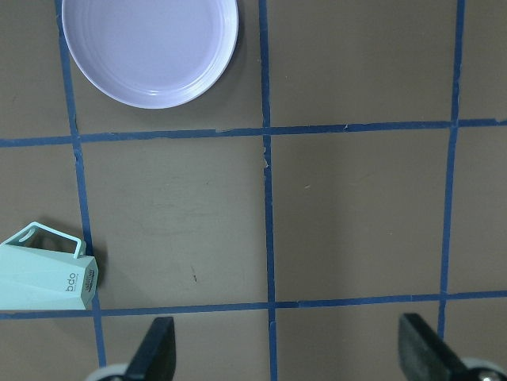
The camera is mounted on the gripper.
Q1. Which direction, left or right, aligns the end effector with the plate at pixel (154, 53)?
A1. left

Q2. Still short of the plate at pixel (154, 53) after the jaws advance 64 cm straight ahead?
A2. No.

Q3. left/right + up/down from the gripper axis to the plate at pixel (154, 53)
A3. Left by 13.6 cm; up by 19.4 cm.

